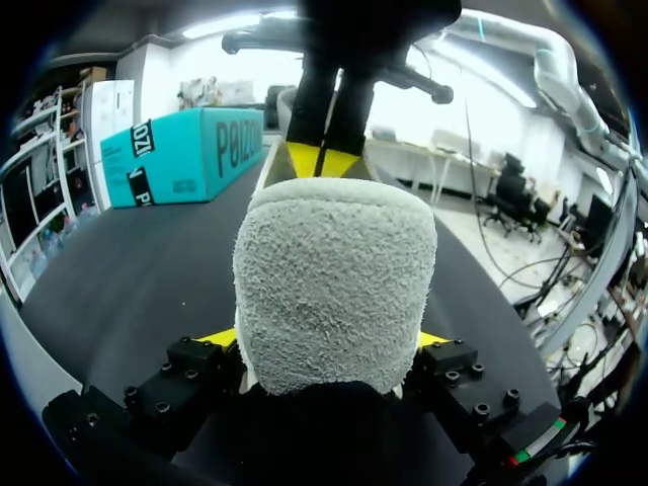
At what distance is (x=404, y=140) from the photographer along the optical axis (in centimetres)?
258.1

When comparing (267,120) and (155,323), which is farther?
(267,120)

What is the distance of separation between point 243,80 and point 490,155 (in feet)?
13.81

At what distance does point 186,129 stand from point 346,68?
27.3cm

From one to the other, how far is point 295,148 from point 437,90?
0.342 feet

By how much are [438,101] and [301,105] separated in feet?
0.30

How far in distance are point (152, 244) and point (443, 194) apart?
3812mm

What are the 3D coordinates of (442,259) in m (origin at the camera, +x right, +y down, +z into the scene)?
(0.147, 0.014, 0.236)

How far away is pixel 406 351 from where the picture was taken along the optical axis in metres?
0.06

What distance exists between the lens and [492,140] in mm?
2636

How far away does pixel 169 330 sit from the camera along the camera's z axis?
121 millimetres

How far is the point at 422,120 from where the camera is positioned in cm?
257.1

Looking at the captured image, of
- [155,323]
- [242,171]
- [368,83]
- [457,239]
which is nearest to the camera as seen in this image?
[368,83]

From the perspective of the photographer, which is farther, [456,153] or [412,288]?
[456,153]

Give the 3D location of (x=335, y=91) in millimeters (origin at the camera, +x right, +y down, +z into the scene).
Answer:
(7, -93, 102)

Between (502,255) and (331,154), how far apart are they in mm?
2596

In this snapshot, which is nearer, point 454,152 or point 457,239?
point 457,239

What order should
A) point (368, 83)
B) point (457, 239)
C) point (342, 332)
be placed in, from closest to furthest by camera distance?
point (342, 332), point (368, 83), point (457, 239)

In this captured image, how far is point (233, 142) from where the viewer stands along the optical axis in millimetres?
370

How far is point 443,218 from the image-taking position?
7.655 ft

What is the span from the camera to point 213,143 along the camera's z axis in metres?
0.29

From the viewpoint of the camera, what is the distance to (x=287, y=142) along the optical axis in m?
0.11

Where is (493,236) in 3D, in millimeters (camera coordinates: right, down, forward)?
(2204, -157, 2142)
